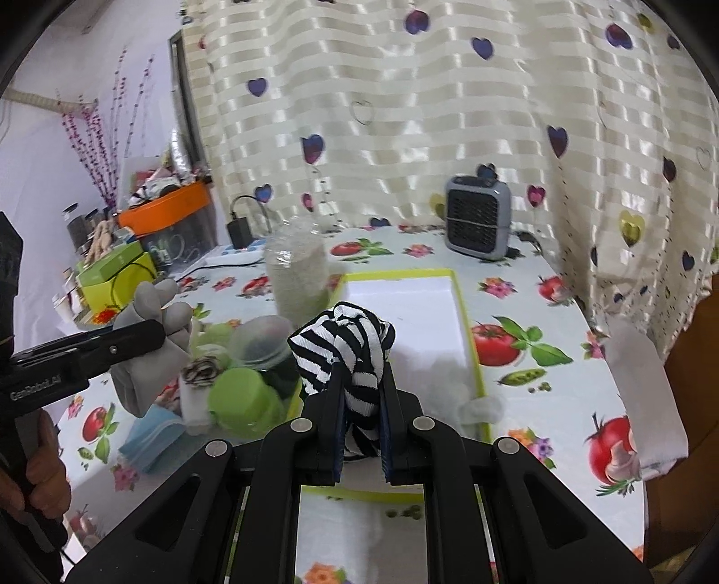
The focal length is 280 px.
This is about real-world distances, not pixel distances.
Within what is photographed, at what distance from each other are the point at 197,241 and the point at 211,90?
1.425ft

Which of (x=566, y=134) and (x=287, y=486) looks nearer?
(x=287, y=486)

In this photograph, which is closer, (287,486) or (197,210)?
(287,486)

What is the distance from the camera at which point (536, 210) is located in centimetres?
48.3

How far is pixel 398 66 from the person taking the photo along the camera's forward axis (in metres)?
0.399

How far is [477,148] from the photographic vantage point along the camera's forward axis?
17.66 inches

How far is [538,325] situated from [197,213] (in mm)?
844

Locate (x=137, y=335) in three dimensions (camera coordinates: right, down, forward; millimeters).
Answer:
(-131, 20, 125)

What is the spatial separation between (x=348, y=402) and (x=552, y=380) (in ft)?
0.755

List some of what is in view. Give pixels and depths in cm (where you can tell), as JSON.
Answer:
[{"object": "grey mini heater", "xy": [479, 223], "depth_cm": 39.8}, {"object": "clear plastic jar", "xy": [299, 274]}, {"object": "tray", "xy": [461, 317], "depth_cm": 29.3}, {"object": "blue mask", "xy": [151, 438], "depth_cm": 19.5}, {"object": "black-and-white striped sock", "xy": [346, 351], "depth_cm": 11.4}]

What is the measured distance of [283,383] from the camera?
249mm

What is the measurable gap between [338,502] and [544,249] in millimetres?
618

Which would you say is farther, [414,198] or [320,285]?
[414,198]

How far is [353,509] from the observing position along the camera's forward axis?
0.162 metres

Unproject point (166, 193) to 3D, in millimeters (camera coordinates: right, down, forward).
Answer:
(-479, -272, 534)

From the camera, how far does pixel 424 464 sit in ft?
0.216

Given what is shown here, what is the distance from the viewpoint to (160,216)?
53.3cm

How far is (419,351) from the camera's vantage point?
0.286 metres
